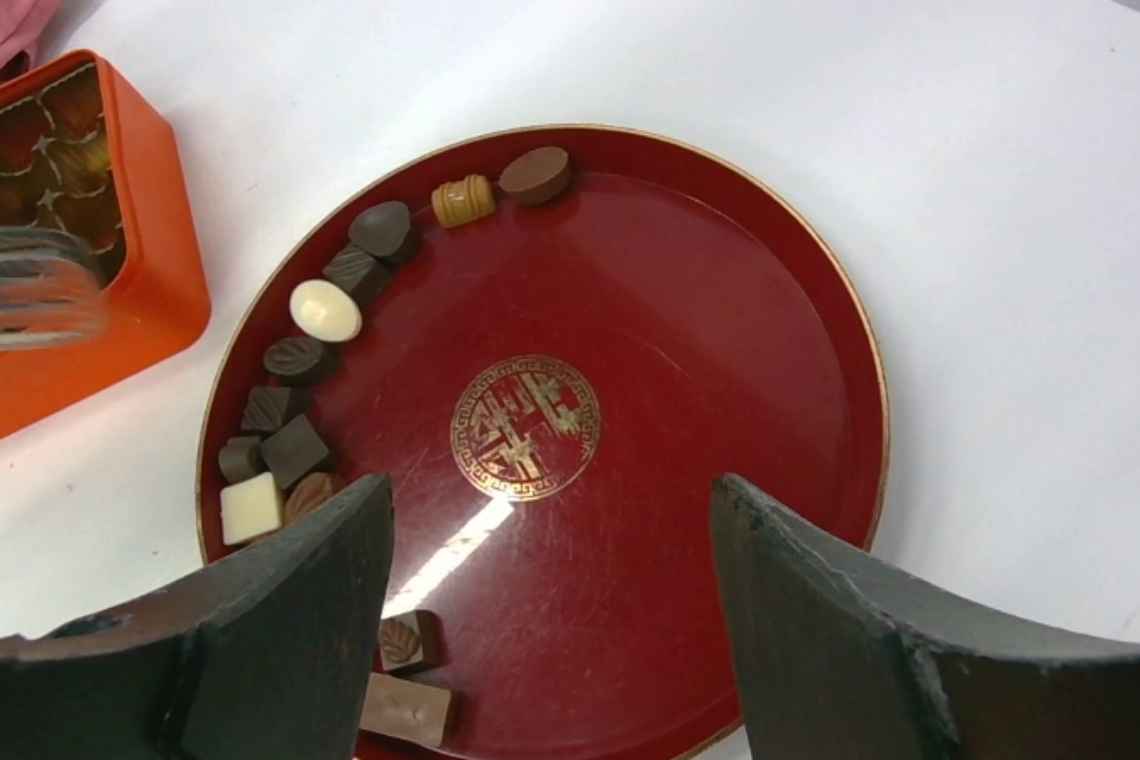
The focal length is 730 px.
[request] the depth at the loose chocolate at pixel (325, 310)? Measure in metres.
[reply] 0.358 metres.
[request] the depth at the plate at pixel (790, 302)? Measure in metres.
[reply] 0.324 metres.
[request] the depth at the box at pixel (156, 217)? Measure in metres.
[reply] 0.386 metres.
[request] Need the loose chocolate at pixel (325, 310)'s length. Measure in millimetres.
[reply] 40 millimetres.
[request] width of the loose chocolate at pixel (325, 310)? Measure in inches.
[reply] 1.1 inches.
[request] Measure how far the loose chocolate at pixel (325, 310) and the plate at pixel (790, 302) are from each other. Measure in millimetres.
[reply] 220 millimetres.
